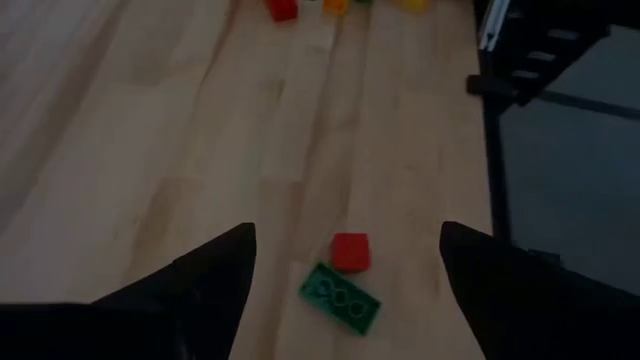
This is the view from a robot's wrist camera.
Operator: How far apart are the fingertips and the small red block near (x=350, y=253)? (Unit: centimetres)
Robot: 17.0
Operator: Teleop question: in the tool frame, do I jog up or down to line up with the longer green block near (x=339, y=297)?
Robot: down
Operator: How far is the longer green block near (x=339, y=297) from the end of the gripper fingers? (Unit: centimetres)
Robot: 17.7
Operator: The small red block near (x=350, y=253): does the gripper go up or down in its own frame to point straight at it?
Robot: down
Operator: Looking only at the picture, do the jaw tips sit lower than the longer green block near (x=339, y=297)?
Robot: no
